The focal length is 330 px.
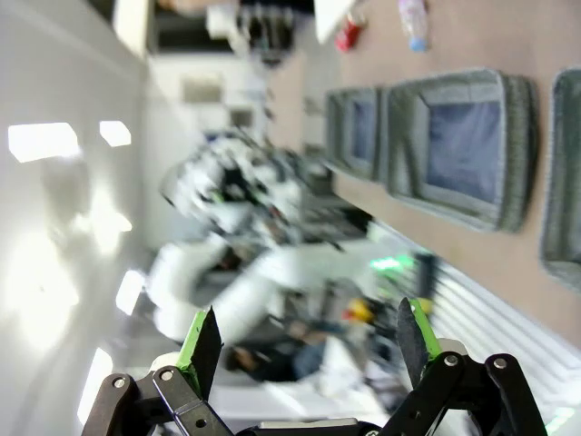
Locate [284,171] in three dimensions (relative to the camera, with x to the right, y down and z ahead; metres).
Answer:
(-0.025, -0.357, 2.157)

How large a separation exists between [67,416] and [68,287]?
109.6 cm

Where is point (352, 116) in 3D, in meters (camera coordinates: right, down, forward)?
(0.183, -0.311, 0.904)

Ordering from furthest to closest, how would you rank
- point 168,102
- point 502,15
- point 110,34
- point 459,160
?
point 168,102
point 110,34
point 459,160
point 502,15

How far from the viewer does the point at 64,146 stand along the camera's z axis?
243.0cm

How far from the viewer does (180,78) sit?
5411 mm

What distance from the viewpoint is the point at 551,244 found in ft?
0.94

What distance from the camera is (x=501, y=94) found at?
32.0 cm

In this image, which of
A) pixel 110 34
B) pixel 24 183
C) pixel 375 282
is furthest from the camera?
pixel 110 34

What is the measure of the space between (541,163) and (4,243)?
2411 millimetres

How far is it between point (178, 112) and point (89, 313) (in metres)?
3.95

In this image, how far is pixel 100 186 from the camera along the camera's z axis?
3.33 meters

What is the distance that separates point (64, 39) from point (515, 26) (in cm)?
331.7

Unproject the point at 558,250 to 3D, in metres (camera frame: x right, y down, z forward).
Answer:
(0.308, 0.028, 0.288)

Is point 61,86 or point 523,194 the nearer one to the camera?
point 523,194

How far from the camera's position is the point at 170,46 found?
17.545 feet

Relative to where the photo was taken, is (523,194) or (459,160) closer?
(523,194)

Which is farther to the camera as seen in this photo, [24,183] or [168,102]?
[168,102]

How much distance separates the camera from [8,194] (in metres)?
1.59

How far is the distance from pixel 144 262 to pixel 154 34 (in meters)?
4.28

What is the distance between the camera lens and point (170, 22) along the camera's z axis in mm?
5300

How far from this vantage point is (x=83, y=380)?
7.621ft

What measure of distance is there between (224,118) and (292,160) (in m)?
4.07
